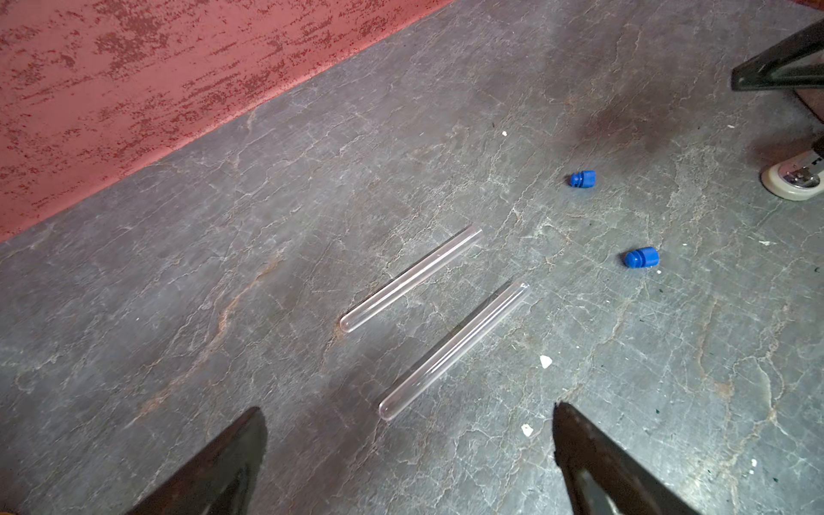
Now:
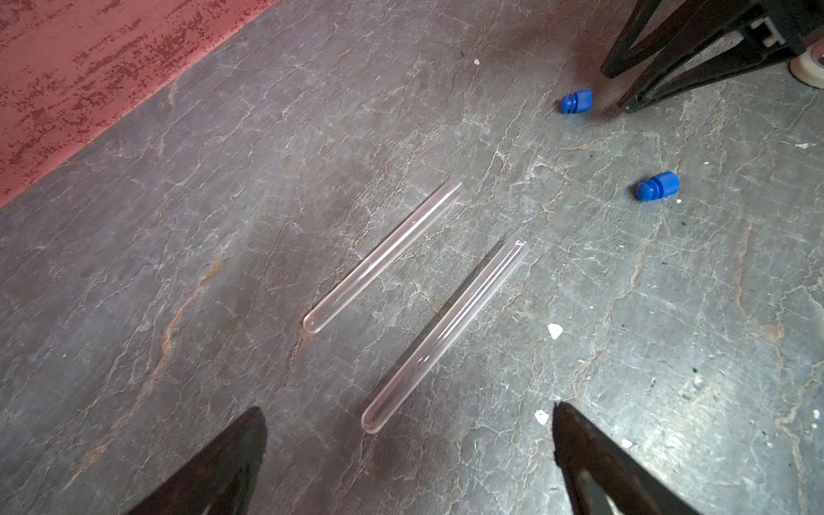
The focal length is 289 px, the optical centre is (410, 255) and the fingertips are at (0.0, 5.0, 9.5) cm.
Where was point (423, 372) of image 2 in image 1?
[433, 378]
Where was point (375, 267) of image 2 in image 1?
[402, 287]
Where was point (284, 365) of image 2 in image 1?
[319, 355]
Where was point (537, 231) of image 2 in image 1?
[539, 278]
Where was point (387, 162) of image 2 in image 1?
[422, 203]
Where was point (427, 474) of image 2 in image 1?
[427, 462]
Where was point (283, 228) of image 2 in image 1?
[330, 243]
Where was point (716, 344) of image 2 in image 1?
[677, 393]
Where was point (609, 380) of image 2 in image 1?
[586, 408]
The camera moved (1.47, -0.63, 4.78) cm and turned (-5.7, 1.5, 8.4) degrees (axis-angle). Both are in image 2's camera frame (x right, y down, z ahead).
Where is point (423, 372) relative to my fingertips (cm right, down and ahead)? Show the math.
Match in image 1: (433, 378)
Lens distortion: small
With the camera's turn undone = (433, 378) rotated by (5.7, -1.5, -8.4) degrees = (440, 341)
Shift in y = 341 - 372 = -31 px
Pixels from centre = 341 - 255 = 86 px
Depth = (focal length * move down - pixels from centre * move ahead) / shift = (289 * (-0.63) - 86 * 4.78) / (-31) = (-182.07 - 411.08) / (-31) = -593.15 / (-31) = 19.1 cm
Right of the camera ~ 0.9 cm
Down from the camera ~ 7.2 cm
Offset = (right, down, depth) - fingertips = (0.9, 7.2, 19.1) - (0.0, 5.0, 9.5) = (0.9, 2.2, 9.6) cm
Between the fingers? no
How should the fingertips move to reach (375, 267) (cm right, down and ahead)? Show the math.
Match in image 1: (402, 287)
Lens distortion: small
With the camera's turn undone = (402, 287) rotated by (5.7, -1.5, -8.4) degrees = (397, 260)
Shift in x = 397 - 375 = 22 px
Pixels from centre = 397 - 410 = -13 px
Depth = (focal length * move right - pixels from centre * move ahead) / shift = (289 * 1.47 - (-13) * 4.78) / 22 = (424.83 - (-62.14)) / 22 = 486.97 / 22 = 22.1 cm
Right of the camera = (x - centre x) * depth / focal length = (375 - 410) * 22.1 / 289 = -2.7 cm
Down from the camera = (y - centre y) * depth / focal length = (267 - 255) * 22.1 / 289 = 0.9 cm
Offset = (right, down, depth) - fingertips = (-2.7, 0.9, 22.1) - (0.0, 5.0, 9.5) = (-2.7, -4.1, 12.6) cm
Between the fingers? no
